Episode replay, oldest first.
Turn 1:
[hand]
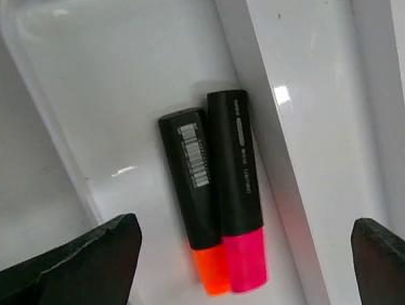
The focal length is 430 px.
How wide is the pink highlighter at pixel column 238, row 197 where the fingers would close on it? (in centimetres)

2.3 cm.

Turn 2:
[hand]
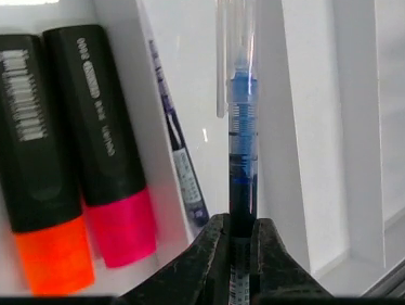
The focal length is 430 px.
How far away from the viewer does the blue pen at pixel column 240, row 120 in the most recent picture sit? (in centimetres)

13.5 cm.

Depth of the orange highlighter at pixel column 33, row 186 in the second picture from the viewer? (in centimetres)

16.0 cm.

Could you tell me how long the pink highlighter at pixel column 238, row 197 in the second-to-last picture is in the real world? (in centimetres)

11.1 cm.

